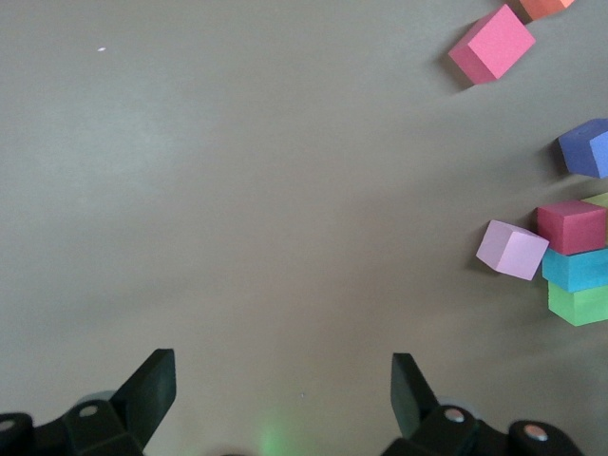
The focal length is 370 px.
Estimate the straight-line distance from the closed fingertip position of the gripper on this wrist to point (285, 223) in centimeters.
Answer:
40.2

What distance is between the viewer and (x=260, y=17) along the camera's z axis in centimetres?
47.8

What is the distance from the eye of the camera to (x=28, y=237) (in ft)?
1.803

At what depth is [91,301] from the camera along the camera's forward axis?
0.584 metres

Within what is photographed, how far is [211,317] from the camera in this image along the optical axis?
59.9cm

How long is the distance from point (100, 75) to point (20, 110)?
4.83 inches

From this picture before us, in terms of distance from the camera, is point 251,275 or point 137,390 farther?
point 251,275

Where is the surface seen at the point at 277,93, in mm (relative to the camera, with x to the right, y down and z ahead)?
(-40, -190, 506)

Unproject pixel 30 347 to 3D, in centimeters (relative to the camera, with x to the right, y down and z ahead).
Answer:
(-45.6, 19.0, 60.3)

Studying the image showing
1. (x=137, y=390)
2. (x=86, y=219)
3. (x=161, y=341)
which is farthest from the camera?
(x=161, y=341)

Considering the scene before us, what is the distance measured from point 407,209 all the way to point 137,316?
1.516 ft

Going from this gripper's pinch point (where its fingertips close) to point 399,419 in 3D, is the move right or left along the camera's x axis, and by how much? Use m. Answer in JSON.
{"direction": "right", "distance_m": 0.045}

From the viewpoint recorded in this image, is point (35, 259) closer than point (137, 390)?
No

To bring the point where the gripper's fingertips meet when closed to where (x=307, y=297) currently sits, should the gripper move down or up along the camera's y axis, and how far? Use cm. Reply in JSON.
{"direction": "down", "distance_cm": 4.4}

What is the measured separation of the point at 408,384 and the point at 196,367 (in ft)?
1.887

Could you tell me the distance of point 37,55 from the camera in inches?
18.91

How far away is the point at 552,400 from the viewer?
67.2cm

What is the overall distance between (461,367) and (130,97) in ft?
2.231

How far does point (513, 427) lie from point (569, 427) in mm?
801

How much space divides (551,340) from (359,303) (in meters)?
0.350

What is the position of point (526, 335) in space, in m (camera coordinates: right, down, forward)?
(0.381, 0.180, 0.632)

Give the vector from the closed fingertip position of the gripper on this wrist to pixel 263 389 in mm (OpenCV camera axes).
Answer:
(-66, 215, 479)

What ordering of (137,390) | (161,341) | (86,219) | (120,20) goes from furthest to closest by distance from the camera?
(161,341), (86,219), (120,20), (137,390)

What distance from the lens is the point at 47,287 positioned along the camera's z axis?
574 millimetres

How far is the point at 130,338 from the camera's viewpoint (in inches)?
23.83

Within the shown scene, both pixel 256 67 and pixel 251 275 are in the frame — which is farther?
pixel 251 275

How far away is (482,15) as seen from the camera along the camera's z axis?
1.600 ft
